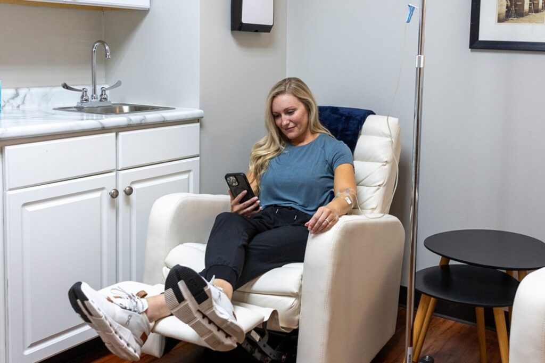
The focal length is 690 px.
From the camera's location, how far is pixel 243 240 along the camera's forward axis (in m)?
2.29

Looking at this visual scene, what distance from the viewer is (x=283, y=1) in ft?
10.9

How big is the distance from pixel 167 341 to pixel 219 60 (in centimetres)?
121

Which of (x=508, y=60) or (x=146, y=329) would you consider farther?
(x=508, y=60)

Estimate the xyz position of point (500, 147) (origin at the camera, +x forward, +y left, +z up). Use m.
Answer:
(2.77, -0.92, 0.14)

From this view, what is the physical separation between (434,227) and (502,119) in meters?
0.55

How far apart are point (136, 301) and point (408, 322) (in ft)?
2.78

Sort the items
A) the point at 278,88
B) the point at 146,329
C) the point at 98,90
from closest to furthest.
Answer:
the point at 146,329 < the point at 278,88 < the point at 98,90

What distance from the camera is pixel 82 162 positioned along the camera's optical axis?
2.41m

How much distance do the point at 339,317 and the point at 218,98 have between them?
1215mm

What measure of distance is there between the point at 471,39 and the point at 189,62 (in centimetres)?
116

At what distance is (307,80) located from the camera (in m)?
3.32

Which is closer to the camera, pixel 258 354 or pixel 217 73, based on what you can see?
pixel 258 354

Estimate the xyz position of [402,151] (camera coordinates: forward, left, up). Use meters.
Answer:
(3.05, -0.57, 0.13)

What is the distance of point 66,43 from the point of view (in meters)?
3.03

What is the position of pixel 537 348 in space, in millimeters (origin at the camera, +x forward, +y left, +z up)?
(1778, -685, -432)

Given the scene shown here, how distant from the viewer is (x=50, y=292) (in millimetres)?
2375

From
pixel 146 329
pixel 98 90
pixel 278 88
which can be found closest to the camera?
pixel 146 329

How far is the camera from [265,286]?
2213mm

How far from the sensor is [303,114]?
8.69 feet

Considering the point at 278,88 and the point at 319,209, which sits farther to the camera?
the point at 278,88

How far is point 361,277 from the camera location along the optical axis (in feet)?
7.49

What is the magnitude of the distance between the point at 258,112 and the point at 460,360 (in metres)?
1.43
